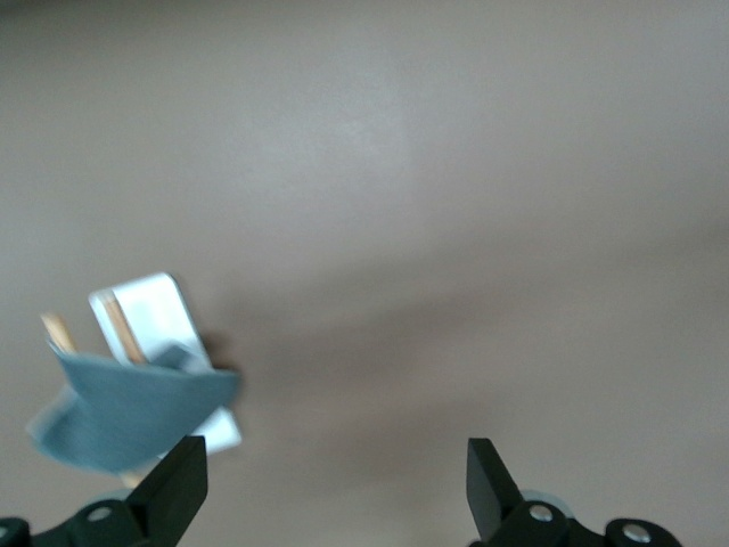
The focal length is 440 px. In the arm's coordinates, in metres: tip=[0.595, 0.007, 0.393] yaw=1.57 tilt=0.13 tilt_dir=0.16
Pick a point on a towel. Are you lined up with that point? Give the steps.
Towel: at (125, 410)
Spot straight below the gripper: (352, 259)
Offset right in the image ≈ -0.240 m
Offset up in the image ≈ -0.132 m
Image right, in the arm's axes = (cos(yaw), sin(yaw)) = (cos(1.57), sin(1.57)) = (0.001, 1.000)
Image up, in the arm's axes = (-sin(yaw), cos(yaw)) = (-1.000, 0.001)
Move = offset right × image right + offset up × image up = -0.240 × (0.001, 1.000) + (-0.132) × (-1.000, 0.001) = (0.132, -0.240) m
Target = tip + move = (0.595, 0.007) + (0.132, -0.240) = (0.727, -0.233) m
Length of the move = √(0.132² + (-0.240)²) = 0.274 m
Lined up (within 0.02 m)? 0.274 ≥ 0.02, so no
